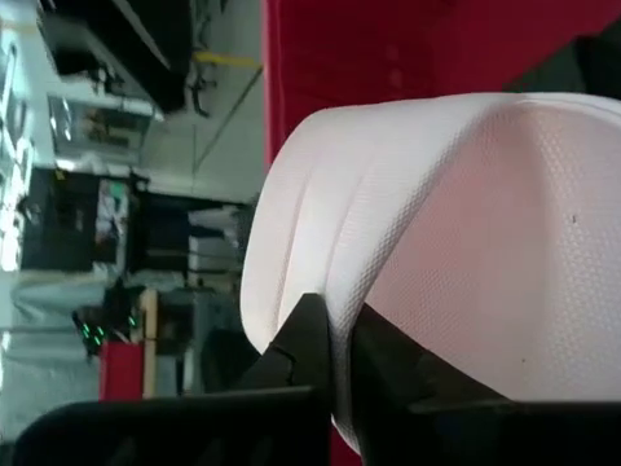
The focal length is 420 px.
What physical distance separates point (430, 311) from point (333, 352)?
95 millimetres

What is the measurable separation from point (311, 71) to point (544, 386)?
0.317 meters

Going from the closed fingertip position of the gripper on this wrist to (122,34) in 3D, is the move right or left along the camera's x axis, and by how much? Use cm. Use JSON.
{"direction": "left", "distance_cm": 9.1}

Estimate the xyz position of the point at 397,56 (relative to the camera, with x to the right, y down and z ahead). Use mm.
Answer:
(90, -184, 439)

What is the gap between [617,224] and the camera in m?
0.141

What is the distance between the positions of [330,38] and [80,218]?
86.89 inches

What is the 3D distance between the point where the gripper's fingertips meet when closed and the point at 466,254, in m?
0.074

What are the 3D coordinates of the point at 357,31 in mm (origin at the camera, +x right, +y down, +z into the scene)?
(47, -202, 422)

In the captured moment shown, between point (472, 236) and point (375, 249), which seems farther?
point (472, 236)

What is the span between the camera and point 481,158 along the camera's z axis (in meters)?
0.148

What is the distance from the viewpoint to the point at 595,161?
137 mm

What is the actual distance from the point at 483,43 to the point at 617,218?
0.320 m

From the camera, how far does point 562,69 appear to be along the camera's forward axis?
246 mm

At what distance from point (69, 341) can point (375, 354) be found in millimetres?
3332

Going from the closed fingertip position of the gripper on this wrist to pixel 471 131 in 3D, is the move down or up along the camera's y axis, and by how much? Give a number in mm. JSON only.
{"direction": "up", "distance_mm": 44}

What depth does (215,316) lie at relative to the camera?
7.424 feet

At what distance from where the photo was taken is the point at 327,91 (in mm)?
385

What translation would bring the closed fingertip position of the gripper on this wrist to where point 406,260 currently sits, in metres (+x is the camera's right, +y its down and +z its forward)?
(0.029, -0.010, 0.049)

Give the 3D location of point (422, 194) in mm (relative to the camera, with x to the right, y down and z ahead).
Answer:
(24, -8, 93)

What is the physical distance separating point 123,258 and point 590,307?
2.387 meters

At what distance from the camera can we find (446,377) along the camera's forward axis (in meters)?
0.064

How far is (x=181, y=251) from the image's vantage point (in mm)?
2586

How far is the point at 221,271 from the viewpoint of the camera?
8.726 ft

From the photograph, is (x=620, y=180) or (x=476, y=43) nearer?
(x=620, y=180)

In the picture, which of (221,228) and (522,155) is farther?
(221,228)

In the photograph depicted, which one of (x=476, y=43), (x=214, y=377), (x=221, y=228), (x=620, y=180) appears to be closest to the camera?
(x=620, y=180)

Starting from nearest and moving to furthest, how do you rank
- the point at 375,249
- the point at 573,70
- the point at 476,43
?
the point at 375,249
the point at 573,70
the point at 476,43
